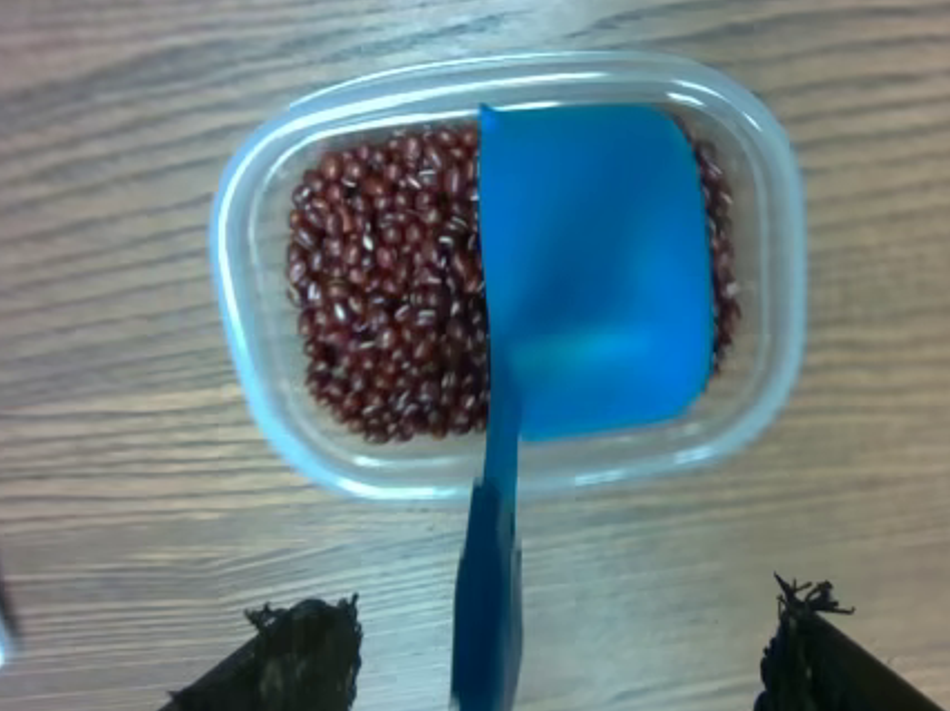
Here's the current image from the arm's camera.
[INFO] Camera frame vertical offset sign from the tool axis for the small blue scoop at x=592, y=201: up
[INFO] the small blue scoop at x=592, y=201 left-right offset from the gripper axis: right: 0.5 cm
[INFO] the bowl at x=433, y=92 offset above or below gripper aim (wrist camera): up: 6.1 cm
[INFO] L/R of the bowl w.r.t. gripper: left
